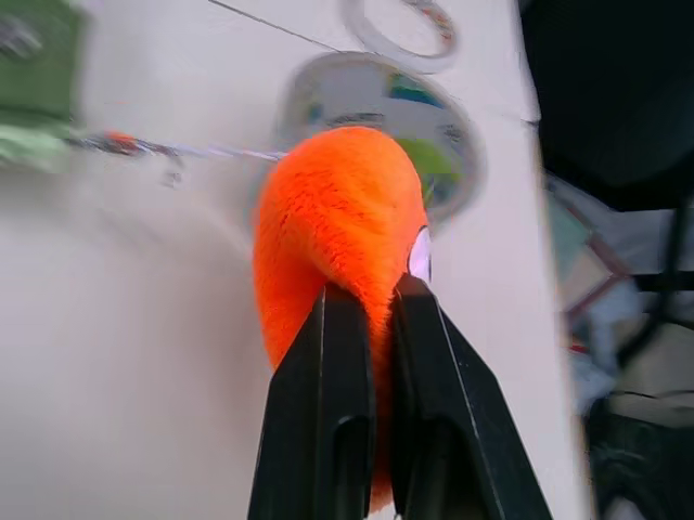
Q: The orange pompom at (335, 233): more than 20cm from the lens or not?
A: No.
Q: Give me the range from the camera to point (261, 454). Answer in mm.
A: About 57mm.
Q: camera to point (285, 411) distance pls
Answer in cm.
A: About 6.1cm.
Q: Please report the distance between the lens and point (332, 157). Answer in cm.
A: About 9.1cm.
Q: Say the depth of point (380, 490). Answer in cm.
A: About 7.2cm.
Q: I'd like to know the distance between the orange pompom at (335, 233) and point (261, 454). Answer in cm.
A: About 4.1cm.
